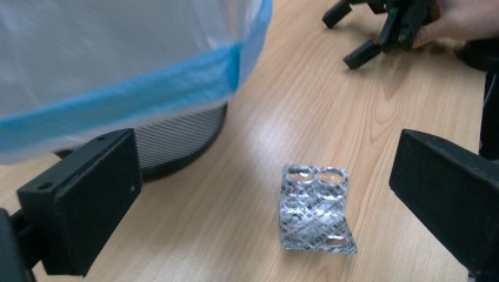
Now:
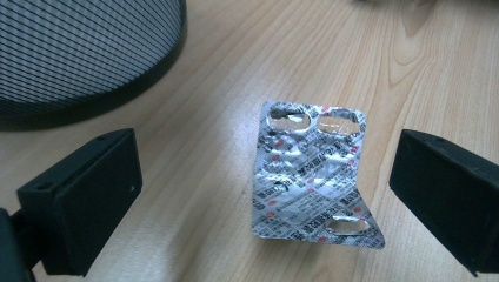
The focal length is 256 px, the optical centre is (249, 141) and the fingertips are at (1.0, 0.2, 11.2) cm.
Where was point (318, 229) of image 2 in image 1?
[318, 244]
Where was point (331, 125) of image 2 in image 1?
[326, 177]
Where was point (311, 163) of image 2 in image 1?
[315, 202]
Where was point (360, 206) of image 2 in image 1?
[345, 229]
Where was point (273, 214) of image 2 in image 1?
[292, 235]
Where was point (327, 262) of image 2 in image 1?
[326, 263]
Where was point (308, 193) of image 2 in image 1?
[313, 221]
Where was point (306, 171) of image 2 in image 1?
[312, 206]
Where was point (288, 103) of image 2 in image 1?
[299, 165]
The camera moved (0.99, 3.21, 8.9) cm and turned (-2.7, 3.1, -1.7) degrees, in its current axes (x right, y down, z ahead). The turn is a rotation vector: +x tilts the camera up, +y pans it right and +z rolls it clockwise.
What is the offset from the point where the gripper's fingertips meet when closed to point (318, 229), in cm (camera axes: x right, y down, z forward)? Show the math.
In image 1: (318, 244)
Lens distortion: small
Corrected for the turn = (318, 244) rotated by (2.7, -3.1, 1.7) degrees = (299, 231)
Parallax in x = 299 - 318 = -19 px
Pixels from centre = 299 - 249 = 50 px
Depth = (focal length × move right - pixels from centre × move ahead) / parallax = (256 × 0.99 - 50 × 8.9) / (-19) = (253.44 - 445) / (-19) = -191.56 / (-19) = 10.1 cm
Right of the camera = (x - centre x) × depth / focal length = (318 - 249) × 10.1 / 256 = 2.7 cm
Down from the camera = (y - centre y) × depth / focal length = (229 - 141) × 10.1 / 256 = 3.5 cm
Offset = (right, down, depth) - fingertips = (2.7, 3.5, 10.1) - (1.0, 0.2, 11.2) = (1.7, 3.3, -1.1) cm
Between the fingers? no
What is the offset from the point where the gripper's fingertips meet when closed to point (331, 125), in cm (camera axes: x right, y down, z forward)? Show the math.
In image 1: (326, 177)
Lens distortion: small
Corrected for the turn = (326, 177) rotated by (2.7, -3.1, 1.7) degrees = (310, 166)
Parallax in y = 166 - 125 = 41 px
Pixels from centre = 166 - 141 = 25 px
Depth = (focal length × move down - pixels from centre × move ahead) / parallax = (256 × 3.21 - 25 × 8.9) / 41 = (821.76 - 222.5) / 41 = 599.26 / 41 = 14.6 cm
Right of the camera = (x - centre x) × depth / focal length = (331 - 249) × 14.6 / 256 = 4.7 cm
Down from the camera = (y - centre y) × depth / focal length = (125 - 141) × 14.6 / 256 = -0.9 cm
Offset = (right, down, depth) - fingertips = (4.7, -0.9, 14.6) - (1.0, 0.2, 11.2) = (3.7, -1.1, 3.4) cm
Between the fingers? no
